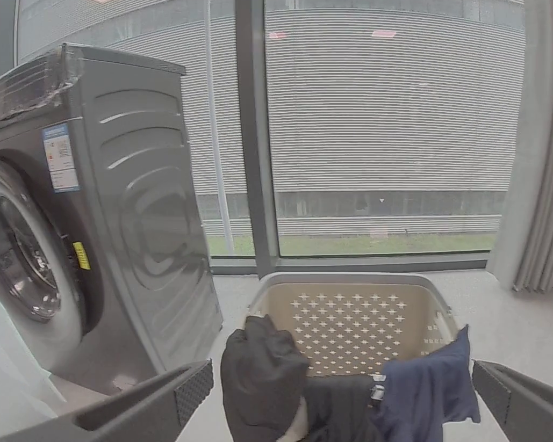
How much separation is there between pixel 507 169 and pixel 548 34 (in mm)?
611

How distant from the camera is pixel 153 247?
24.31 inches

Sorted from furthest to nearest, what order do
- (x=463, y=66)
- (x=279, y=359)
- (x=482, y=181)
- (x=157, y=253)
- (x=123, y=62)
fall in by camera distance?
(x=482, y=181)
(x=463, y=66)
(x=157, y=253)
(x=123, y=62)
(x=279, y=359)

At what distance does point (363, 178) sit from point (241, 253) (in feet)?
2.151

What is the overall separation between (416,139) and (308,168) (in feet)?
1.524

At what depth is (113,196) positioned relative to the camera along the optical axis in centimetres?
49.7

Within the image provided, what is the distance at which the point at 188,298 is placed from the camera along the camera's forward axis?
75.3 cm

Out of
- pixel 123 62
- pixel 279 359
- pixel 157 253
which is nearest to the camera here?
pixel 279 359

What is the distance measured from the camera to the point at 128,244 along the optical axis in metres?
0.534

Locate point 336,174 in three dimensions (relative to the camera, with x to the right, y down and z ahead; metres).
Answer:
(0.246, -0.196, 1.135)

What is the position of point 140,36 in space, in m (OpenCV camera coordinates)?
(-0.611, -0.772, 1.037)

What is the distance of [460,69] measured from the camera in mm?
866

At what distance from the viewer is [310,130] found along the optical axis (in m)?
1.090

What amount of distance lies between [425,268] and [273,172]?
80.0 centimetres

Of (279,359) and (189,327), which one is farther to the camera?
(189,327)

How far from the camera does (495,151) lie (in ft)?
3.113

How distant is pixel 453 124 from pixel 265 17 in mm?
868

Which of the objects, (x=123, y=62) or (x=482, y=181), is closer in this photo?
(x=123, y=62)

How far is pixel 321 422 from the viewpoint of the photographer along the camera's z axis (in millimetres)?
383

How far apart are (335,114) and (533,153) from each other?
0.759 metres

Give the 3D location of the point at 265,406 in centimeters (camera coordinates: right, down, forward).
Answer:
(-2.5, 25.9, 35.4)

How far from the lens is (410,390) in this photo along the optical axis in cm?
32.0

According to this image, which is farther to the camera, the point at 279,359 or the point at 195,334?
the point at 195,334
